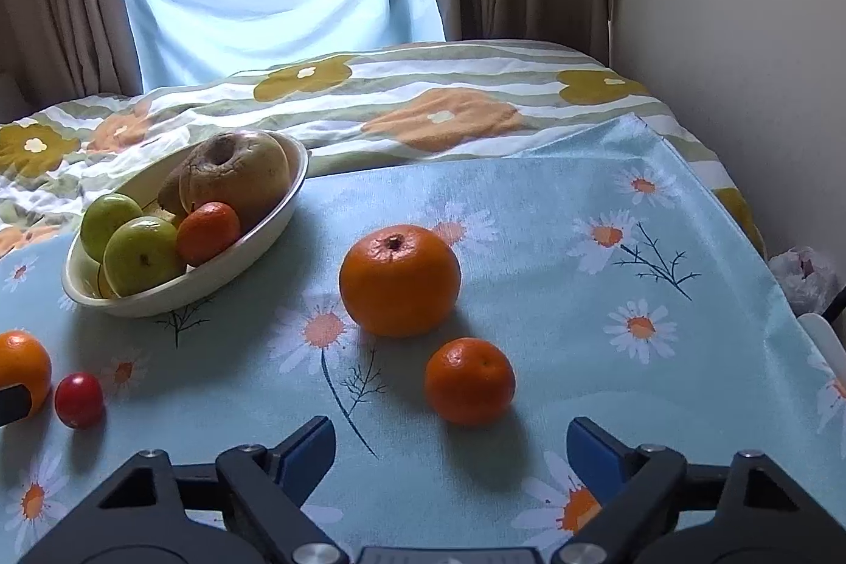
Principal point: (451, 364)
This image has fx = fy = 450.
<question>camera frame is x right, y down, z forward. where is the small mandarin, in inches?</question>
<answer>(0.3, 1.0, 6.9)</answer>
